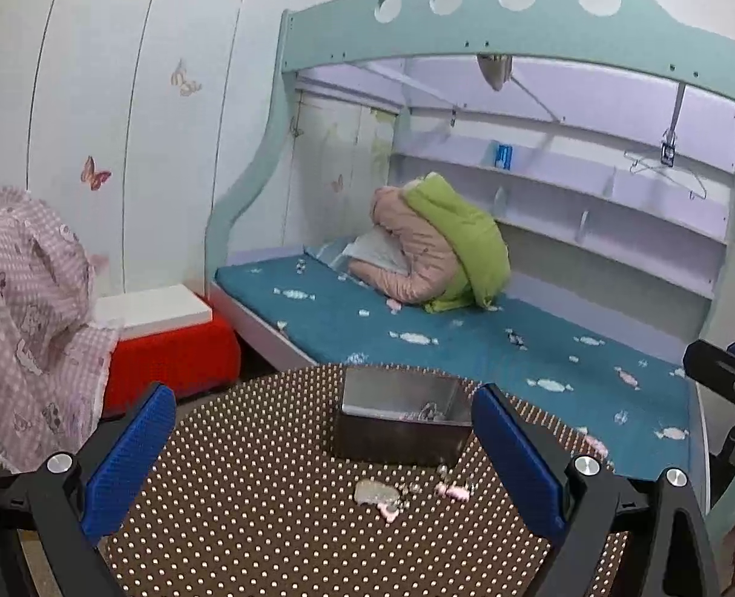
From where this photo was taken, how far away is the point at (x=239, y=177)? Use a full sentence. Along the camera's viewing axis, the point at (x=239, y=177) is 1.51 m out.
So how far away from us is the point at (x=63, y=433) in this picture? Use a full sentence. Seen from the camera, the point at (x=63, y=433) lies at a depth of 0.58 m.
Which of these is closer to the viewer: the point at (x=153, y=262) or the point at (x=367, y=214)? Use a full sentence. Of the point at (x=153, y=262) and the point at (x=367, y=214), the camera is closer to the point at (x=153, y=262).
